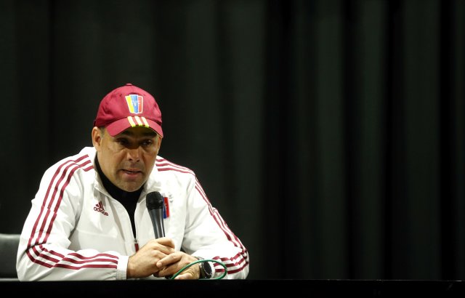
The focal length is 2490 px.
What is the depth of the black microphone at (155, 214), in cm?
717.5
